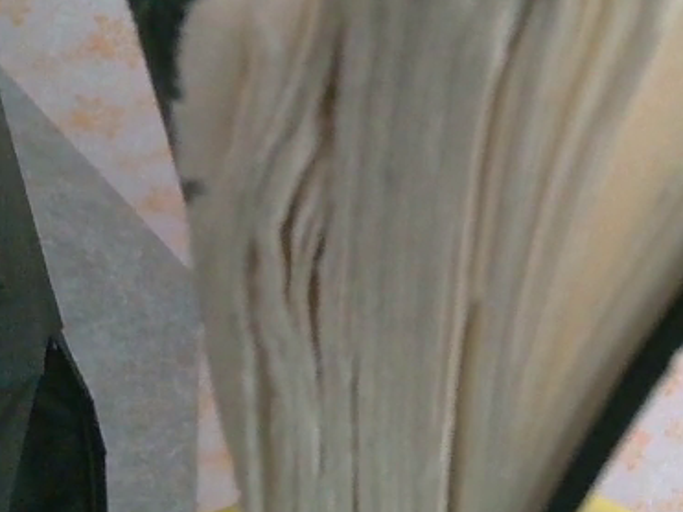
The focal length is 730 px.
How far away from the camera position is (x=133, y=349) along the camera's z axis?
743mm

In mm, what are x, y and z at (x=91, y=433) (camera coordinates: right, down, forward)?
(-157, 111, 471)

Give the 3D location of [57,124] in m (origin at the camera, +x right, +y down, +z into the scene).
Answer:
(-0.264, -0.123, 0.687)

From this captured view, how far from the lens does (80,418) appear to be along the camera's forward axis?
1.543 feet

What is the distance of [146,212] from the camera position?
816 millimetres

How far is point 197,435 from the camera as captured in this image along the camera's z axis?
851mm

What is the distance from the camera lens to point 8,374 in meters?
0.384

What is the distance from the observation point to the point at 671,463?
2.414ft

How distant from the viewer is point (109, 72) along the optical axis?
0.642m

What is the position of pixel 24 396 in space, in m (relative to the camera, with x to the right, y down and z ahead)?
(-0.173, 0.077, 0.410)

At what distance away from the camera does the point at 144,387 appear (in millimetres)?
748

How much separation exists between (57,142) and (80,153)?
0.040 meters

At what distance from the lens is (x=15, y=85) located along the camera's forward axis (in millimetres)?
635

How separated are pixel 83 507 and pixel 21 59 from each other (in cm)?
37.5
